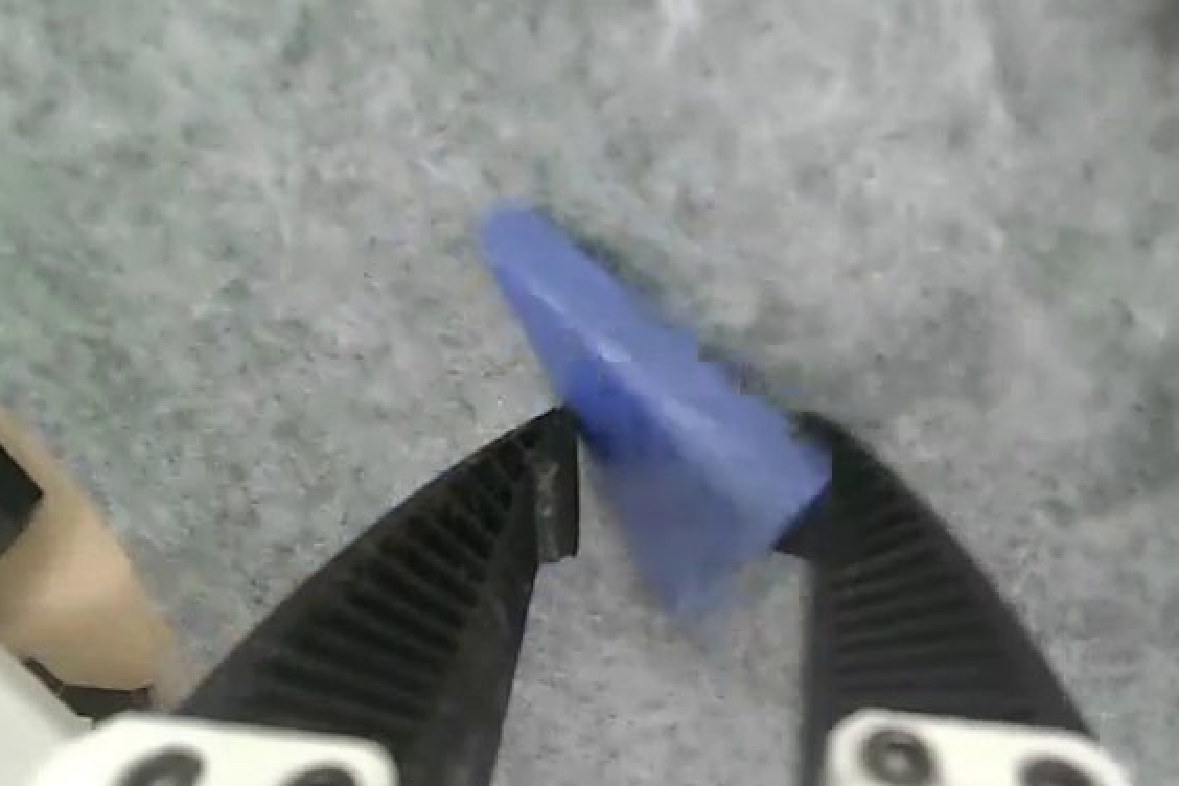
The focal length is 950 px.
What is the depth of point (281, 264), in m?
0.114
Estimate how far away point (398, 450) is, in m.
0.126
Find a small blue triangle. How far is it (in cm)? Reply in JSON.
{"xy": [730, 471], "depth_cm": 10.5}
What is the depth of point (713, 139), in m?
0.106
